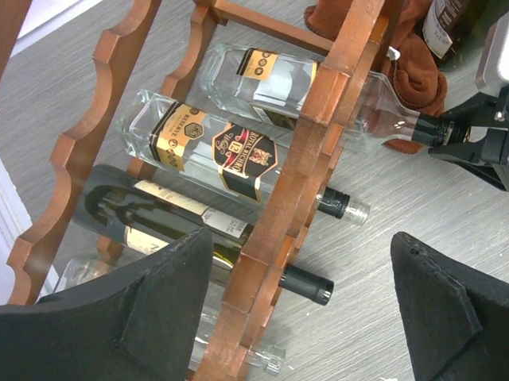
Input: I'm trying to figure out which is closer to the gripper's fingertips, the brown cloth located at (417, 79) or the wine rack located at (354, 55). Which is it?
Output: the wine rack
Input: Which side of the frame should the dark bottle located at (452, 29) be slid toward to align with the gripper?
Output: left
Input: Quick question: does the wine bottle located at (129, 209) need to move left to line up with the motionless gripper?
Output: no
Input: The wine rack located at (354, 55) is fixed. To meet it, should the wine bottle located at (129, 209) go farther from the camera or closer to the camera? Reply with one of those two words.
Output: closer
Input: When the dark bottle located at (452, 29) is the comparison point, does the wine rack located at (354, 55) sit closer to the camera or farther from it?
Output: closer
